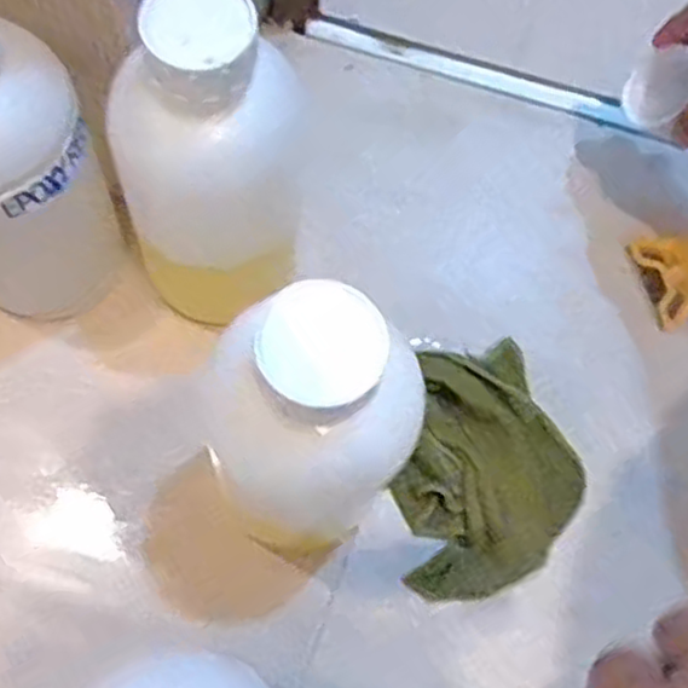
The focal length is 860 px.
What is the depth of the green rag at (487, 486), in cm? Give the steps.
Edge pixels: (492, 345), (490, 596)
Actual size: about 14.4 cm
Size in the image = sqrt((492 - 490)^2 + (596 - 345)^2) = 251 px
Distance from the camera = focal length * actual size / size in the image = 860 * 14.4 / 251 = 49.3 cm
